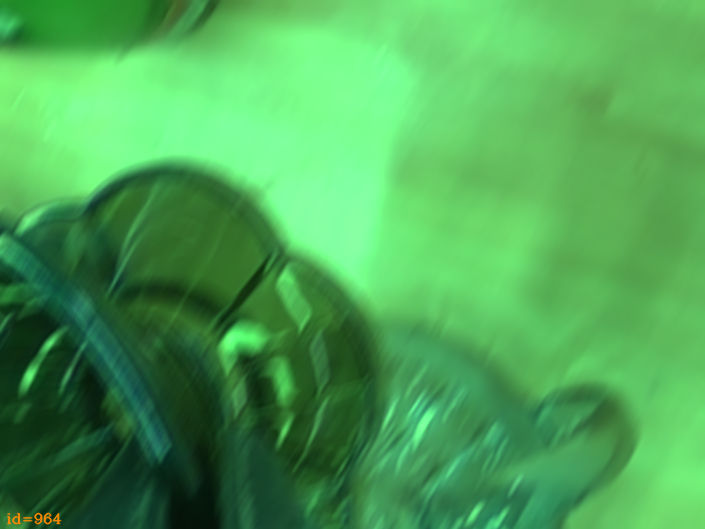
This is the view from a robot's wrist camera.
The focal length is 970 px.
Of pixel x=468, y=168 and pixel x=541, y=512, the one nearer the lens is pixel x=541, y=512.
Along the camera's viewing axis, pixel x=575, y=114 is 29 centimeters out.
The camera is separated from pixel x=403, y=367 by 28 centimeters.
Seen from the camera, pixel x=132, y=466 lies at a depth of 11 centimeters.
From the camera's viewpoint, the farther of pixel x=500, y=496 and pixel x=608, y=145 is pixel x=608, y=145.
